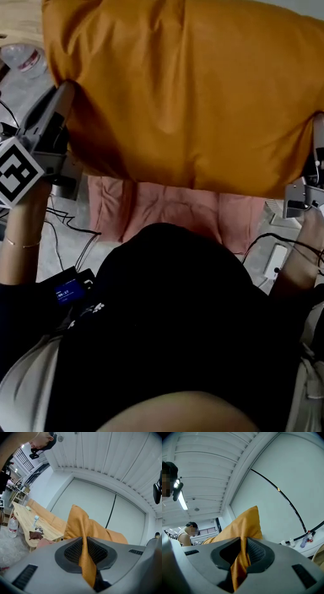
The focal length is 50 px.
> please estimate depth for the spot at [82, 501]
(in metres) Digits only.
1.40
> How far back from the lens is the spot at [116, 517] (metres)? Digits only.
1.17
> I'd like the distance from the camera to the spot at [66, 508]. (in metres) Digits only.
1.39
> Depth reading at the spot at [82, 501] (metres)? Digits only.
1.40
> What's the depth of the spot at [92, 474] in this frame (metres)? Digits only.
1.32
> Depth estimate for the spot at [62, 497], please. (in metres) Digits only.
1.51
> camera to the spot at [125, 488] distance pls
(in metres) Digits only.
1.10
